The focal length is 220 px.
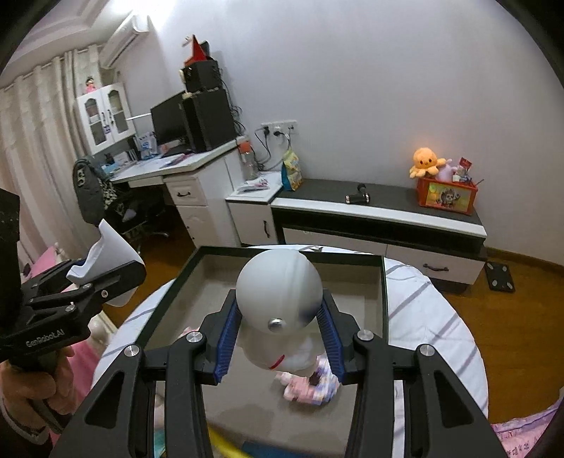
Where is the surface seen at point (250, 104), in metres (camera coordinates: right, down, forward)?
(-0.172, -0.875, 1.187)

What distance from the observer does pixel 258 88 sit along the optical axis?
3.585ft

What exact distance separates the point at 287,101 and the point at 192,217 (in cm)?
90.7

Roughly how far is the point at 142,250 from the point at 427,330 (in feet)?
7.01

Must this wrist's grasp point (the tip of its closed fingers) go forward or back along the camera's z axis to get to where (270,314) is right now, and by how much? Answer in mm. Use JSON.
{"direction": "back", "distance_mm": 46}

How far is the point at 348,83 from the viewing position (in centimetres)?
88.0

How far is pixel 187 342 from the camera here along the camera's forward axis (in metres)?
0.07

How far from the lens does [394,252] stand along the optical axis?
973mm

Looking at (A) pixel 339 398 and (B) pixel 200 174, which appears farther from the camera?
(B) pixel 200 174

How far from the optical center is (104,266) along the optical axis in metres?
0.11

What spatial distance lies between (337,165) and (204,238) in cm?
95.1

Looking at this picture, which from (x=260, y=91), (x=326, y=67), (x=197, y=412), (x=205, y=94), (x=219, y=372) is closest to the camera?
(x=197, y=412)

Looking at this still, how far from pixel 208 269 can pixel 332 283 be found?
20.0 cm

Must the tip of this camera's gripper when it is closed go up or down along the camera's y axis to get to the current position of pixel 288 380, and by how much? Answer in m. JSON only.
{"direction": "down", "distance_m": 0.097}

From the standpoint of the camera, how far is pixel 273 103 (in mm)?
1128

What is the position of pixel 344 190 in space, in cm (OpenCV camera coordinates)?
(37.4, -28.9, 115.7)

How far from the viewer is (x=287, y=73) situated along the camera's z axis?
0.97m

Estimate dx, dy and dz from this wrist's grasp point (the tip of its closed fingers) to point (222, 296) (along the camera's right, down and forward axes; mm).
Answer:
(-84, 46, 186)

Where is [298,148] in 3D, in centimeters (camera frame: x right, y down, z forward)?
(12.8, -57.9, 126.3)

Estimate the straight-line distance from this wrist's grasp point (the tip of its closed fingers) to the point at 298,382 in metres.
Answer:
0.11

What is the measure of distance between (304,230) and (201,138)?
79.8 cm

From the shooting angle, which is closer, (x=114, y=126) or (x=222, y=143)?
(x=222, y=143)

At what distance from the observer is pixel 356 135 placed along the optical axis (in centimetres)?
105.2

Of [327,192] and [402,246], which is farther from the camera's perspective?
[327,192]

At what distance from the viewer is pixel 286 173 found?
119.4 cm

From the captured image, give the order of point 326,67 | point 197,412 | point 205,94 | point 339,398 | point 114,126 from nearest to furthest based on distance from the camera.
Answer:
point 197,412, point 339,398, point 326,67, point 205,94, point 114,126

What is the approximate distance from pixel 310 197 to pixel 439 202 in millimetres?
700
